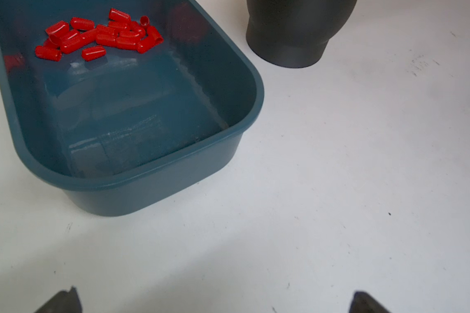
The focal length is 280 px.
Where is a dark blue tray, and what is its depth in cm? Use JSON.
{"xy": [125, 125], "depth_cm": 24.9}
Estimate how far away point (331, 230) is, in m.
0.21
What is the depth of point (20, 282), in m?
0.17
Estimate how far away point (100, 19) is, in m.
0.31
